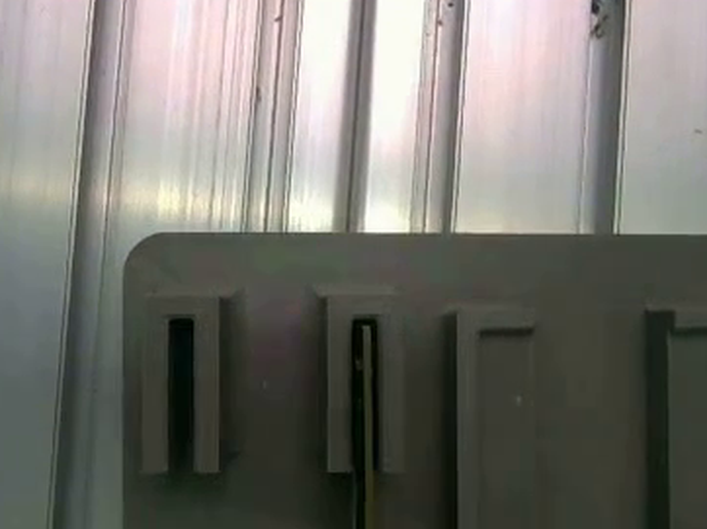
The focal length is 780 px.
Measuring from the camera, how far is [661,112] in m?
0.19

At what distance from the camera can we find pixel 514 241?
0.18 m

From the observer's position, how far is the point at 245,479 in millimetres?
169

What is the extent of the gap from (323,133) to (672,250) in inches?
3.36

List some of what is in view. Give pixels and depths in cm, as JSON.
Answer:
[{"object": "slotted block", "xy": [336, 381], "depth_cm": 15.7}, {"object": "grey plate", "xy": [590, 285], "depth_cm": 17.8}]

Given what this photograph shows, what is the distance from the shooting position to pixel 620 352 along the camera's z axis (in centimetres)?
17.7

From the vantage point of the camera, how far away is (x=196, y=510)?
16.7cm

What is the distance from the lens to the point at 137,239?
17.9 centimetres

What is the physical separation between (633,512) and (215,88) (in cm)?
13.7

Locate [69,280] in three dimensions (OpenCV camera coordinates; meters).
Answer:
(-0.066, 0.004, 0.177)

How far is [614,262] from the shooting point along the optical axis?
17.9 centimetres

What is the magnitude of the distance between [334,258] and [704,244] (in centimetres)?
8.5

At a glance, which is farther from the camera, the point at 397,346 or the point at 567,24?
the point at 567,24

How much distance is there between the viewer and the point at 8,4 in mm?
181

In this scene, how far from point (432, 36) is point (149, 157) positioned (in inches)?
2.92

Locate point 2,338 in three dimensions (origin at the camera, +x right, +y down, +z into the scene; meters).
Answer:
(-0.082, 0.017, 0.175)

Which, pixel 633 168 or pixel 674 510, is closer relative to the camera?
pixel 674 510
